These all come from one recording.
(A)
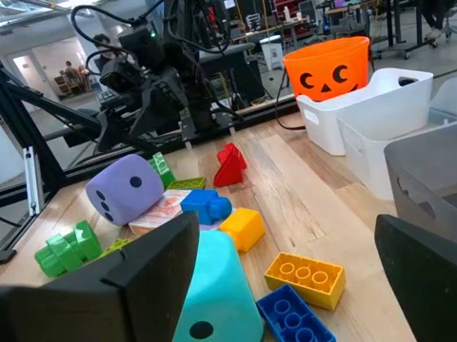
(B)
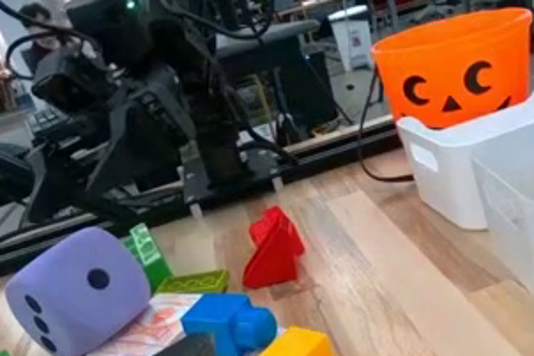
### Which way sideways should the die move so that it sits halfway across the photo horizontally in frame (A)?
Right.

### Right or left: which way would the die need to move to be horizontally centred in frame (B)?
Right.

